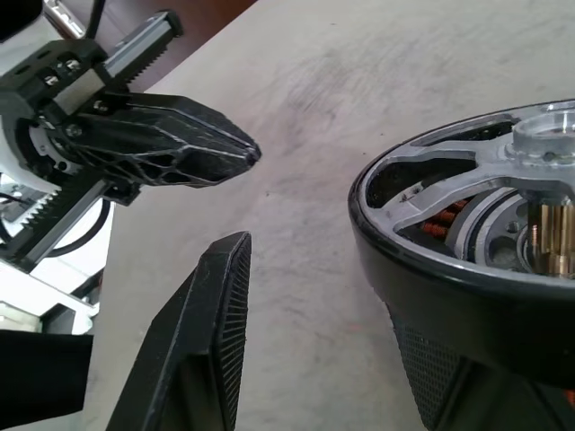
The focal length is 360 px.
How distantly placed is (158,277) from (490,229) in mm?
185

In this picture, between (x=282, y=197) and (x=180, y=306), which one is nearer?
(x=180, y=306)

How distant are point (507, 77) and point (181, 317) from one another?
165mm

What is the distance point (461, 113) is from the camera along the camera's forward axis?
15.7 centimetres

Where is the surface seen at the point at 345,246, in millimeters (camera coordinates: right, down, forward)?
(26, 12, 148)

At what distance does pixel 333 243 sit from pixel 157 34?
116 mm

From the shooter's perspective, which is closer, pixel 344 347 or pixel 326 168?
pixel 344 347

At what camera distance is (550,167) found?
0.074 m

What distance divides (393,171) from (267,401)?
90mm

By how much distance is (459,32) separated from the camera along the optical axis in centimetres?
19.1

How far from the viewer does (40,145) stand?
13.2 centimetres

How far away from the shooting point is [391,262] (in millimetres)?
77

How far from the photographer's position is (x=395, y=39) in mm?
226

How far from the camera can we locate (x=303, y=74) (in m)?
0.270

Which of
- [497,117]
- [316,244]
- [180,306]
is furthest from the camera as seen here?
[316,244]

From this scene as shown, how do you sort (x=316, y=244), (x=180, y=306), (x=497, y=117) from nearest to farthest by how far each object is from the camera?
(x=180, y=306), (x=497, y=117), (x=316, y=244)

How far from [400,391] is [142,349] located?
0.076 m

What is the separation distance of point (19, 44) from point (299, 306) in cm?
14.7

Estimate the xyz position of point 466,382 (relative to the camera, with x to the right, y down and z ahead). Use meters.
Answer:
(0.033, 0.030, 0.064)

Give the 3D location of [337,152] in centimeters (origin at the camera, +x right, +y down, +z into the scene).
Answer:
(3.0, -3.5, 19.3)

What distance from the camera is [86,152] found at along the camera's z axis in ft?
0.412

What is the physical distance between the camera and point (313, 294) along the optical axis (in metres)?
0.141

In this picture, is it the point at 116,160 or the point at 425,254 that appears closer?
the point at 425,254
